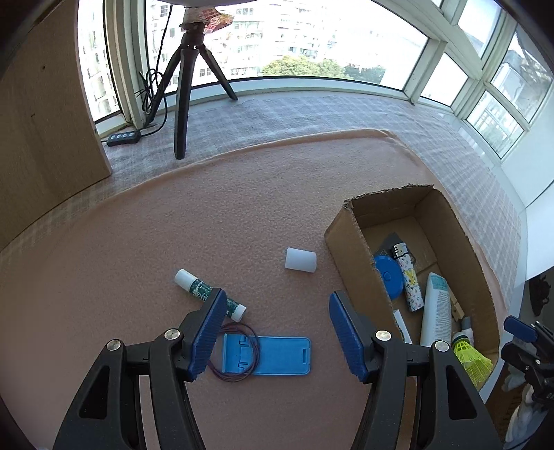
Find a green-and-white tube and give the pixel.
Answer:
(208,290)

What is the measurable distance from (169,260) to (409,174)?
41.7cm

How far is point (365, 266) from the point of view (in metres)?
0.173

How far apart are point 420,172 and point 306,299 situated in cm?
36.1

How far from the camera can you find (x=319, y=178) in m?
0.292

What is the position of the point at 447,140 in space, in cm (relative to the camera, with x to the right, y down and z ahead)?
(61.2, -33.8, 53.1)

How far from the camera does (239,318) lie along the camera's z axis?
17.6 centimetres

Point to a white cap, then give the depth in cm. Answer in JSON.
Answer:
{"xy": [300, 260], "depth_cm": 21.6}

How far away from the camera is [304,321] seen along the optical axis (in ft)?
0.646

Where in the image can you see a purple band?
[233,353]

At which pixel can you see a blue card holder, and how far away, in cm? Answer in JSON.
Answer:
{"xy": [277, 357], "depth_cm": 17.4}

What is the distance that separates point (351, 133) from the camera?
364mm

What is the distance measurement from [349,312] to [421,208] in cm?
26.4

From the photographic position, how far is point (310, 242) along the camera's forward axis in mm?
239

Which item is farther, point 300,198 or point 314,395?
point 300,198

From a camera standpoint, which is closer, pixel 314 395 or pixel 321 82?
pixel 314 395

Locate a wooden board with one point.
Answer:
[45, 114]

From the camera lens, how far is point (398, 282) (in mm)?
208

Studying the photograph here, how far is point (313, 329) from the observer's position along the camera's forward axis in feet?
0.636

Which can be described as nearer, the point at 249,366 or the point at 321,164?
the point at 249,366

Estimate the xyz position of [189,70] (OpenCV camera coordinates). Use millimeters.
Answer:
(-121, -224, 207)

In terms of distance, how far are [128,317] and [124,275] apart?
0.047m

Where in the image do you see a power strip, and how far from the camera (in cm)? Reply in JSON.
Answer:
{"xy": [125, 138], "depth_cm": 27.2}
